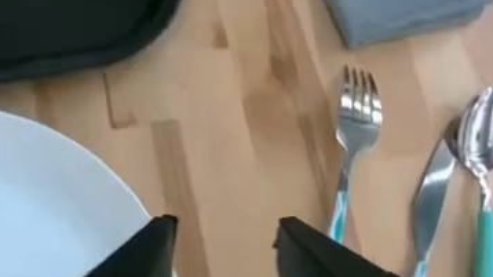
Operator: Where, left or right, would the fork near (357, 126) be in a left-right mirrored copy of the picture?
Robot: left
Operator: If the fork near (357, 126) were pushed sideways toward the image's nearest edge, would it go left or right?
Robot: right
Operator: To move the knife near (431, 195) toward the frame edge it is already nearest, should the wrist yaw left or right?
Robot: left
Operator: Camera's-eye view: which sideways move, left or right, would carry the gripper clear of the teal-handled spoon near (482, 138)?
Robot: left
